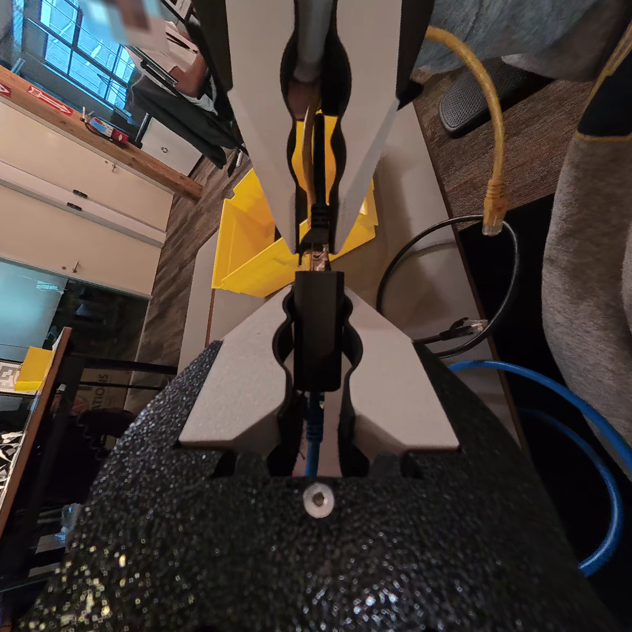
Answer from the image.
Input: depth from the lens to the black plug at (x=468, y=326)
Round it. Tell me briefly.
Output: Roughly 10 in from the viewpoint.
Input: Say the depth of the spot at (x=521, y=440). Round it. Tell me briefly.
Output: 9 in.
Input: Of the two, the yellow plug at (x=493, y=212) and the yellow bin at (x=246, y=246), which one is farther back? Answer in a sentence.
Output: The farther one is the yellow bin.
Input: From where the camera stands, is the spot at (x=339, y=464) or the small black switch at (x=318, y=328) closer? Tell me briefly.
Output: Going with the small black switch at (x=318, y=328).
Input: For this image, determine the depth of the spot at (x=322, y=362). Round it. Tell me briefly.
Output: 4 in or so.
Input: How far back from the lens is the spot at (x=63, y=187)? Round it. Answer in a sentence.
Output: The camera is 140 in from the spot at (x=63, y=187).
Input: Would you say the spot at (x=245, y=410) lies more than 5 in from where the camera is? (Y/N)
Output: N
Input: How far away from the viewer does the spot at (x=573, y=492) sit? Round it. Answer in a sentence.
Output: The depth is 9 in.
